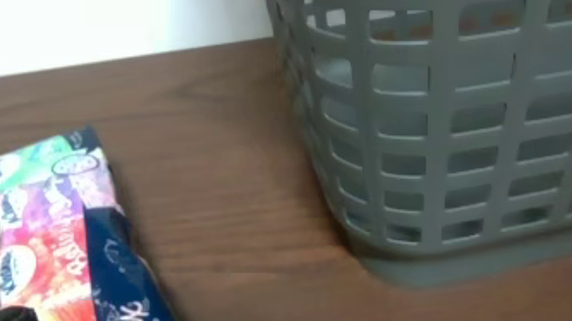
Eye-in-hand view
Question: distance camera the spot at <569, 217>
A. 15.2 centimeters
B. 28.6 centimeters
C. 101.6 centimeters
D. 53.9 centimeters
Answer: B

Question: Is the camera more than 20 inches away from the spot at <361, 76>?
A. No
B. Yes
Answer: A

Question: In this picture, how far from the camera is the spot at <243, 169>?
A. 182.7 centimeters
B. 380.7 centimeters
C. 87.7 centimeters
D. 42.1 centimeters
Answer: D

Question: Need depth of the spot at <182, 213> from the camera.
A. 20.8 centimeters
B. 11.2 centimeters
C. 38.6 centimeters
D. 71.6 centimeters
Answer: C

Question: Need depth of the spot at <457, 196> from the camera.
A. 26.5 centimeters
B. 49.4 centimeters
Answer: A

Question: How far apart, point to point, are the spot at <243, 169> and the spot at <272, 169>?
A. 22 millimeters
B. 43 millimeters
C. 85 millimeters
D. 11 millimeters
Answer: A

